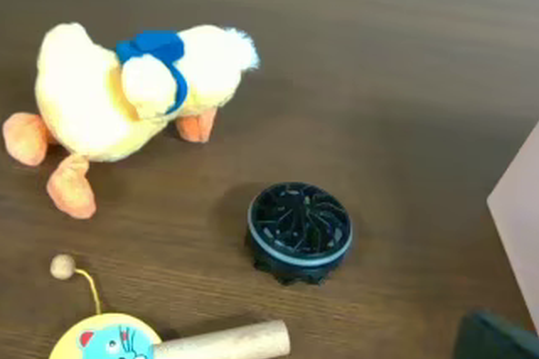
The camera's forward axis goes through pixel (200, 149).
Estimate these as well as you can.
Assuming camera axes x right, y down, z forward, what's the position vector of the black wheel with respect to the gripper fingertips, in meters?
(0.051, 0.005, 0.173)

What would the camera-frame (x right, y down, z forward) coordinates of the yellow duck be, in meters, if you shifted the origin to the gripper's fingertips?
(-0.039, -0.059, 0.186)

